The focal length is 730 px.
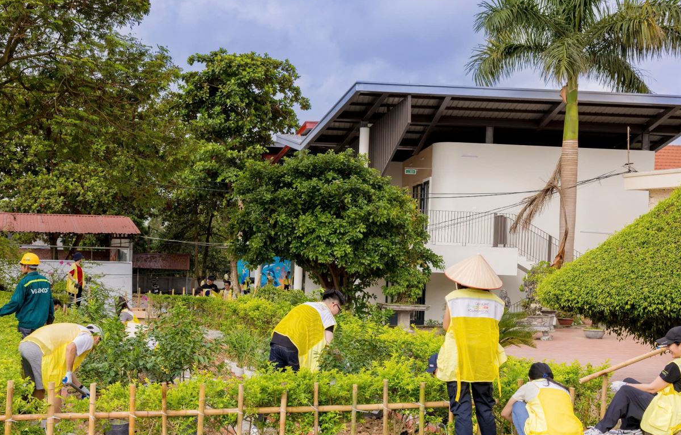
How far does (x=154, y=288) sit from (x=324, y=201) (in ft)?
91.7

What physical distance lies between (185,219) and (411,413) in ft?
111

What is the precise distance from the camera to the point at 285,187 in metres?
14.9

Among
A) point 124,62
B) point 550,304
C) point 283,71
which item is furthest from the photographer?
point 283,71

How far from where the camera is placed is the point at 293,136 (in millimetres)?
28368

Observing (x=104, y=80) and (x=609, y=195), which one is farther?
(x=609, y=195)

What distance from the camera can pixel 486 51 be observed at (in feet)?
65.9

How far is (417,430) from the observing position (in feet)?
19.9

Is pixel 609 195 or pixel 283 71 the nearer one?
pixel 609 195

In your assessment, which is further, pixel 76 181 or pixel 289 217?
pixel 76 181

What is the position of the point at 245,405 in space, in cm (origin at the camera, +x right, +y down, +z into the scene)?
(-71, 140, 534)

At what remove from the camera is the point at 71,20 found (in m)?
13.0

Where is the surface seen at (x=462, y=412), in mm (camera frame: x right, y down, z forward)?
(887, 1420, 5320)

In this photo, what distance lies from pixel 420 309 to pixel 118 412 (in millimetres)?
15256

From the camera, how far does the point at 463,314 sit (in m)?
5.39

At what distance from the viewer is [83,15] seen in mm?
13558

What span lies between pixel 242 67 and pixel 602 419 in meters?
25.6

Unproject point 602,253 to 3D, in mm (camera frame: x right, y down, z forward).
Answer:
(3386, 467, 9633)

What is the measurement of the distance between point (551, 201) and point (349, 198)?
915 cm

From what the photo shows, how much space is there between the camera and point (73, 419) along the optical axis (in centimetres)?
513

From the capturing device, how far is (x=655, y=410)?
605 cm

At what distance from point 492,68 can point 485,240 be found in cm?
466

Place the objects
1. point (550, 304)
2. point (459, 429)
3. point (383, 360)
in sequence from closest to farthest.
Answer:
point (459, 429) → point (383, 360) → point (550, 304)
